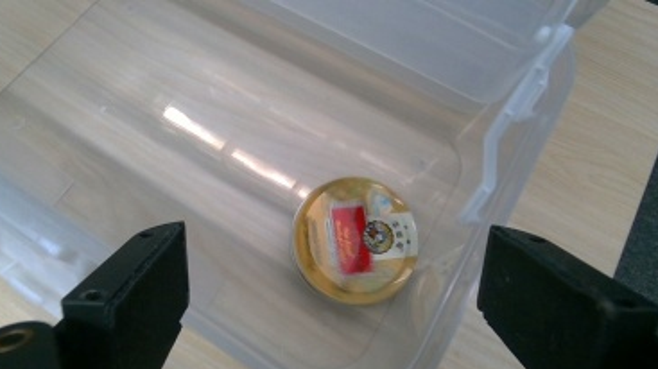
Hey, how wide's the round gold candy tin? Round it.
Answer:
Something like 7 cm.
